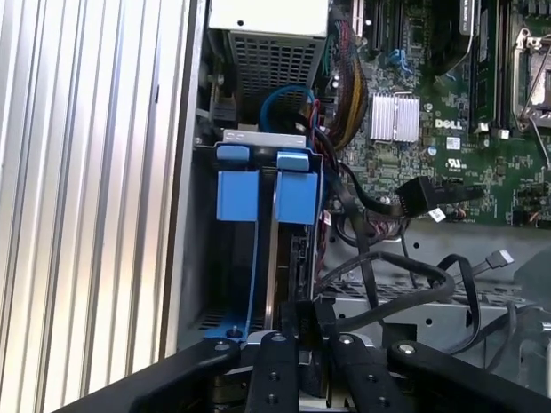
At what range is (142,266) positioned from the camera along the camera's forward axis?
0.336m

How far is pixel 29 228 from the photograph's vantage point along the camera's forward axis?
0.333 metres

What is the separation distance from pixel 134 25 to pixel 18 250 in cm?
24.8

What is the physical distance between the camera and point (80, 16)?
0.349 meters

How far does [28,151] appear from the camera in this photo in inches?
13.29

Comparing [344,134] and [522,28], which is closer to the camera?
[344,134]

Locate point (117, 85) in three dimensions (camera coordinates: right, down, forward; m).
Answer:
(-0.156, -0.120, 0.346)

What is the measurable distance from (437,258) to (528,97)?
173 mm

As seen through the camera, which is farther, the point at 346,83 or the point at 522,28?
the point at 522,28

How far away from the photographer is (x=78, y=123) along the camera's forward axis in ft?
1.120

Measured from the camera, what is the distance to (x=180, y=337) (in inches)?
7.10

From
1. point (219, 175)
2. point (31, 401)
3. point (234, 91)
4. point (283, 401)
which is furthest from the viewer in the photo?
point (31, 401)

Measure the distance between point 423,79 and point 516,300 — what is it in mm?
209

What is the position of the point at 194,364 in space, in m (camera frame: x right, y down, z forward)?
(-0.023, 0.045, 0.098)

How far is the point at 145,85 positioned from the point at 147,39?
4.8 centimetres

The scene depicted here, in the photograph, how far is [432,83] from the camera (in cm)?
32.9

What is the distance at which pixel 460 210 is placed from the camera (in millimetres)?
319

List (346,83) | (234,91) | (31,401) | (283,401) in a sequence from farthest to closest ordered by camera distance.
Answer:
(31,401)
(346,83)
(234,91)
(283,401)

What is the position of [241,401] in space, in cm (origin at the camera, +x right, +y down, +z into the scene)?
(-1.0, 5.9, 10.5)

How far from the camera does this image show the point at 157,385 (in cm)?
8.7

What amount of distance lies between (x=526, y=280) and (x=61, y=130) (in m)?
0.438

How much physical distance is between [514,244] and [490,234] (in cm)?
2.5

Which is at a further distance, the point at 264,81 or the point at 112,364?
the point at 112,364
